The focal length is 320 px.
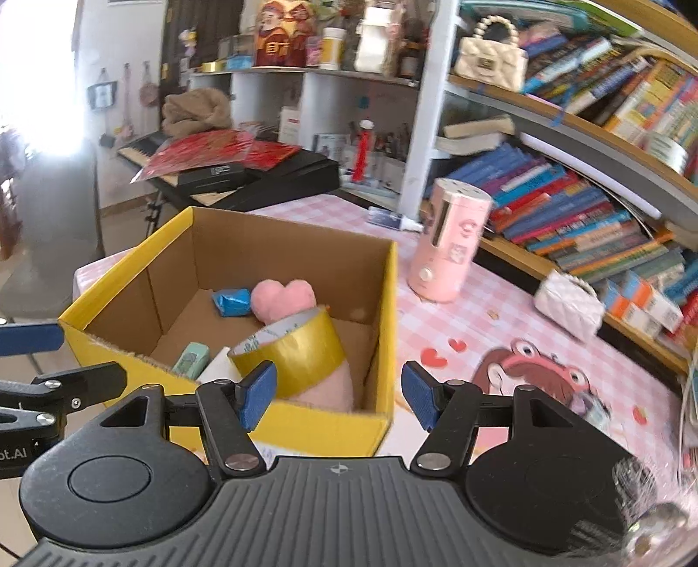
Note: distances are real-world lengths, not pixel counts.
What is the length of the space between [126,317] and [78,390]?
0.528 feet

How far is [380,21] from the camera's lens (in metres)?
0.46

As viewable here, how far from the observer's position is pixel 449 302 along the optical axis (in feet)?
1.52

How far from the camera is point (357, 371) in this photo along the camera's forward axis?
0.34m

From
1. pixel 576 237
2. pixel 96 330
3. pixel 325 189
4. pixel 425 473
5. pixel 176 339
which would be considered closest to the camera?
pixel 425 473

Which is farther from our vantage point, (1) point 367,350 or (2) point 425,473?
(1) point 367,350

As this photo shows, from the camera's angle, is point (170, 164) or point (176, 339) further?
point (170, 164)

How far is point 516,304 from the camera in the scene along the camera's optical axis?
1.593 ft

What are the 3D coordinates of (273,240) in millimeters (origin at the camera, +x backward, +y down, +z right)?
(-352, -54, -70)

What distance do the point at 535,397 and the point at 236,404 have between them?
89 millimetres

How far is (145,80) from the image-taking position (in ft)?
5.85

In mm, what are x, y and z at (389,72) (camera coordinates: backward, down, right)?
(-573, -459, 112)

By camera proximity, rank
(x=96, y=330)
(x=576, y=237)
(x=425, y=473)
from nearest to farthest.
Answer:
1. (x=425, y=473)
2. (x=96, y=330)
3. (x=576, y=237)

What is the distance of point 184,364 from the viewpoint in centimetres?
28.4

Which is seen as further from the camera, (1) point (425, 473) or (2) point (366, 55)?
(2) point (366, 55)

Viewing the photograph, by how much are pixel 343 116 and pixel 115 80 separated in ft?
6.71

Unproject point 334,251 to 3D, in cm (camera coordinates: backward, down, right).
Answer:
(-34.7, -4.1, -0.2)

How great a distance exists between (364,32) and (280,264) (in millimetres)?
494

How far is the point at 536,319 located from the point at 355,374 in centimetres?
33.5

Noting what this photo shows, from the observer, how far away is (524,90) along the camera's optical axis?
0.44 m

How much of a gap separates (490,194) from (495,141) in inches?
4.50

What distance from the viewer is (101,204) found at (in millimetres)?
2023

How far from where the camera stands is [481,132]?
533mm
